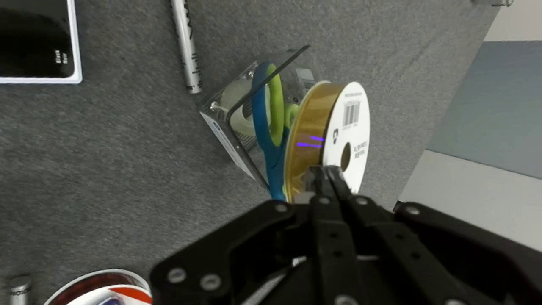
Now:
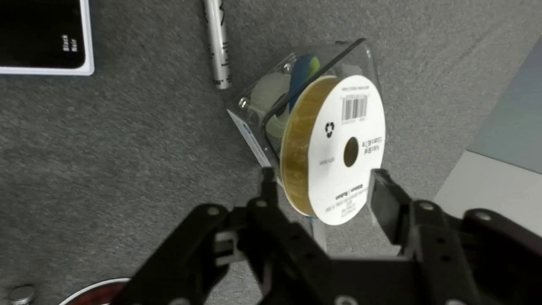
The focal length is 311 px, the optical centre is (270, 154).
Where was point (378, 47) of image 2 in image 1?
[333, 55]
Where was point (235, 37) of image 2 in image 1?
[204, 50]
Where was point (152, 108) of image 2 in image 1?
[133, 112]
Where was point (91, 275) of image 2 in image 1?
[82, 266]
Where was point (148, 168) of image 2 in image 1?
[132, 165]
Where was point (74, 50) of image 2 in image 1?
[65, 62]
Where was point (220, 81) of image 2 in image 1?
[192, 86]
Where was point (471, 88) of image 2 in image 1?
[424, 90]
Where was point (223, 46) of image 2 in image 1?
[193, 57]
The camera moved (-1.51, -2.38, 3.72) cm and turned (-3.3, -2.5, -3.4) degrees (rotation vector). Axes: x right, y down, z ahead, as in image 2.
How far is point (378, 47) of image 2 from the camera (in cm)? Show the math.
Same point in image 1: (333, 55)
Lens distortion: small
Without the rotation = (333, 55) rotated by (3.3, 2.5, 3.4) degrees = (355, 38)
Disparity in x = 355 - 378 = -23 px
Pixels from centre = 355 - 270 = 85 px
Depth = (focal length * move right - pixels from centre * move ahead) / disparity = (311 * (-1.51) - 85 * 3.72) / (-23) = (-469.61 - 316.2) / (-23) = -785.81 / (-23) = 34.2 cm
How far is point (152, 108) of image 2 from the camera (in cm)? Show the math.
Same point in image 1: (133, 112)
Lens distortion: small
Without the rotation = (133, 112) rotated by (3.3, 2.5, 3.4) degrees = (151, 87)
Disparity in y = 87 - 108 = -21 px
Pixels from centre = 87 - 154 = -67 px
Depth = (focal length * move down - pixels from centre * move ahead) / disparity = (311 * (-2.38) - (-67) * 3.72) / (-21) = (-740.18 - (-249.24)) / (-21) = -490.94 / (-21) = 23.4 cm
